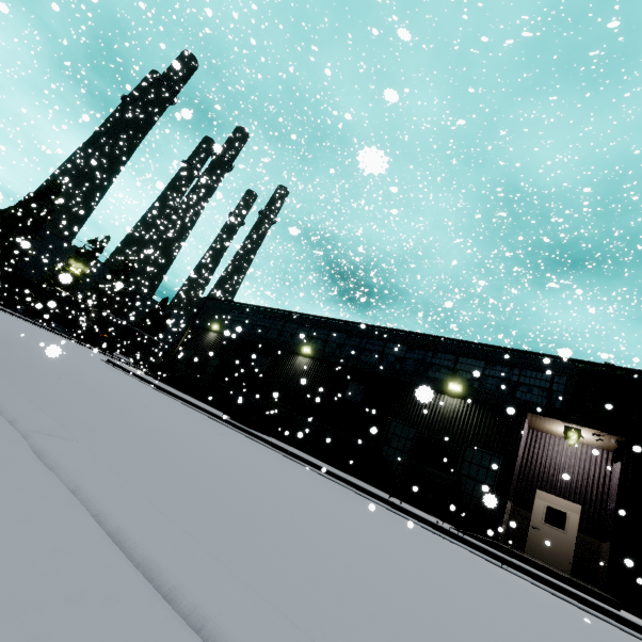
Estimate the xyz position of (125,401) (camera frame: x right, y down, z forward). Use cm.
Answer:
(-448, 187, 780)

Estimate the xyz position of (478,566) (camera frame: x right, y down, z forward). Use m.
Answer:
(3.41, 5.35, 7.30)

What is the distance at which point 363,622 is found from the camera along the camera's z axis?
214cm

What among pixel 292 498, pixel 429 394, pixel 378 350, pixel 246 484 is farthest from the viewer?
pixel 378 350

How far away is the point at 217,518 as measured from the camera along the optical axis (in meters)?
2.80

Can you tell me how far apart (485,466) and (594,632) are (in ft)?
27.6

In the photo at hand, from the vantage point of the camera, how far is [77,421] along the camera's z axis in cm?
386

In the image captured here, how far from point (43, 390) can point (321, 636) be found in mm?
4912

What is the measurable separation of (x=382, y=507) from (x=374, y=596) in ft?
30.5

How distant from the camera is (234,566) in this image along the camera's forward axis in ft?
6.88

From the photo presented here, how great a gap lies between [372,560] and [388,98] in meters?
4.62

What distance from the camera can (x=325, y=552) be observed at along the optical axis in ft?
10.6

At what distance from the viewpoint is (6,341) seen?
29.1ft

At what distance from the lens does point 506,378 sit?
1516cm

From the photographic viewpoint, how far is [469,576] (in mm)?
5656

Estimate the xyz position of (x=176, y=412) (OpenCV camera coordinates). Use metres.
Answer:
(-4.69, 3.00, 11.04)

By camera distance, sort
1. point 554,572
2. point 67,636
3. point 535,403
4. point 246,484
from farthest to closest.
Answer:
point 535,403, point 554,572, point 246,484, point 67,636

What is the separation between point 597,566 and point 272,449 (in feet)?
41.5

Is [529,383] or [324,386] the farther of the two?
[324,386]

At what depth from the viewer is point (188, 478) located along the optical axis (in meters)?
3.65

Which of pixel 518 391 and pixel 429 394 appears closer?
pixel 429 394

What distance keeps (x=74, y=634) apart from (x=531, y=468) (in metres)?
17.8
